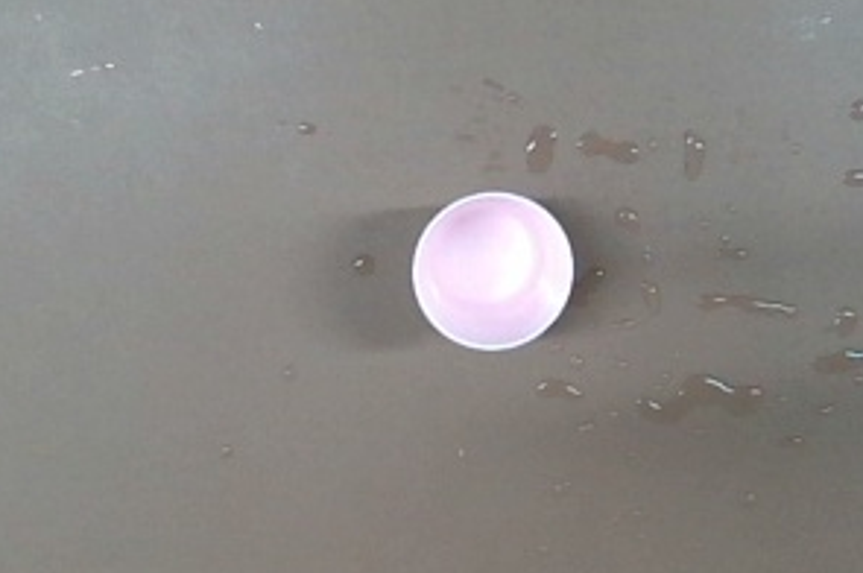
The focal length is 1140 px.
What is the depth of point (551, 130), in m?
0.61
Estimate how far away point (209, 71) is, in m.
0.61
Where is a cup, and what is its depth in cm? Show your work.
Pixel: (492, 270)
Endpoints: (411, 273), (574, 273)
Span in pixels = 574 − 411 = 163 px
Real span ≈ 8.2 cm
Depth = focal length × real span ÷ span in pixels = 1140 × 8.2 ÷ 163 = 57.3 cm
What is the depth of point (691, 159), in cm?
61.9
